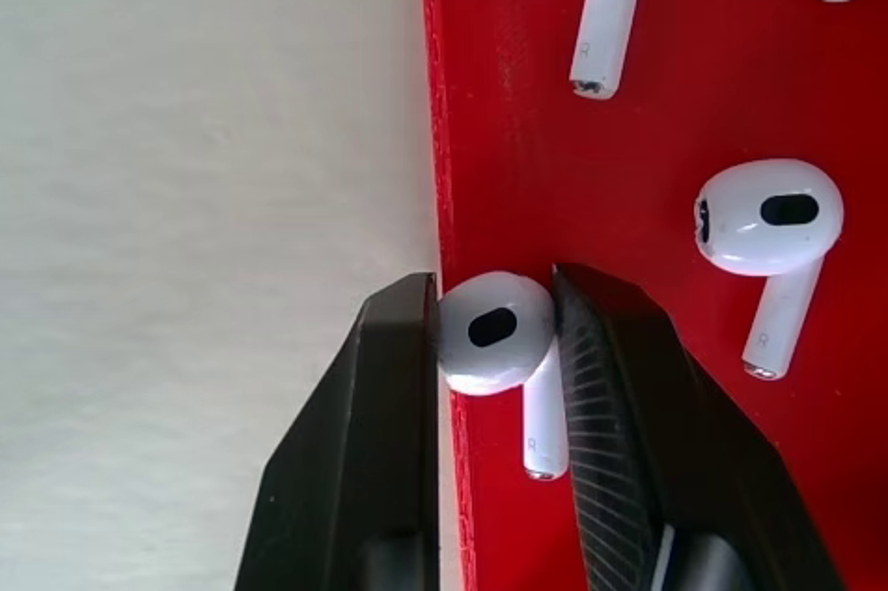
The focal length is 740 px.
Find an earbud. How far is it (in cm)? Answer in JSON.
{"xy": [769, 215], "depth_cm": 9.3}
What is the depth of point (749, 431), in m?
0.067
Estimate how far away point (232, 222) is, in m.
0.109
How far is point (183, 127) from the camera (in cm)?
10.6
